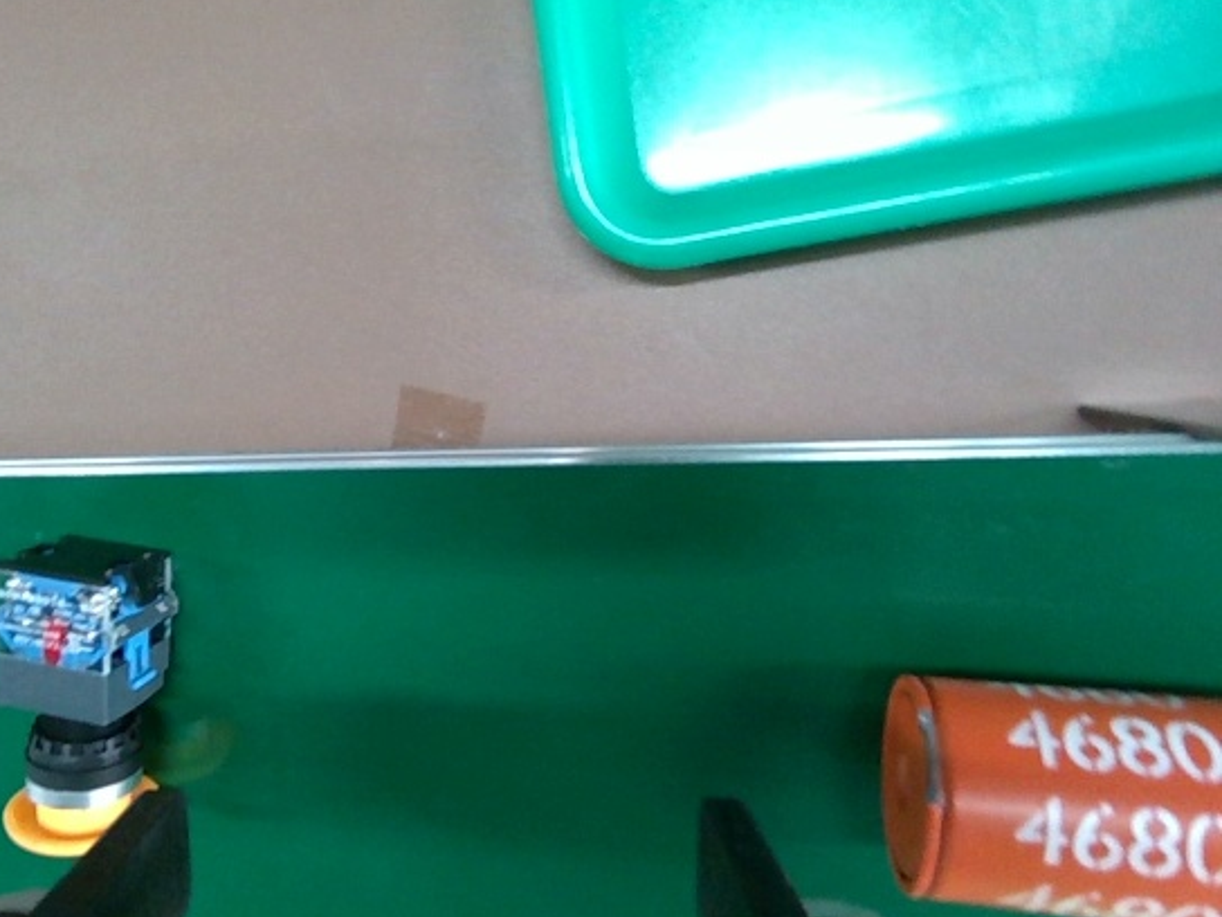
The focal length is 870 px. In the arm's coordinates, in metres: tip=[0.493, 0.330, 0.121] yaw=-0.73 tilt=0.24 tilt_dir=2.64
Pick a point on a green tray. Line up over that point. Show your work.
Green tray: pixel (760, 104)
Spot straight below the gripper: (517, 699)
Offset right in the picture ≈ 0.057 m
Offset up in the picture ≈ 0.153 m
Picture right, in the arm's axes = (cos(yaw), sin(yaw)) = (cos(-0.73), sin(-0.73)) = (0.745, -0.667)
Picture up, in the arm's axes = (-sin(yaw), cos(yaw)) = (0.667, 0.745)
Move = offset right * picture right + offset up * picture up = 0.057 * (0.745, -0.667) + 0.153 * (0.667, 0.745) = (0.145, 0.076) m
Target = tip + move = (0.493, 0.330) + (0.145, 0.076) = (0.638, 0.406) m
Length of the move = sqrt(0.145^2 + 0.076^2) = 0.164 m
Lined up to begin with (within 0.02 m)? 0.164 >= 0.02, so no
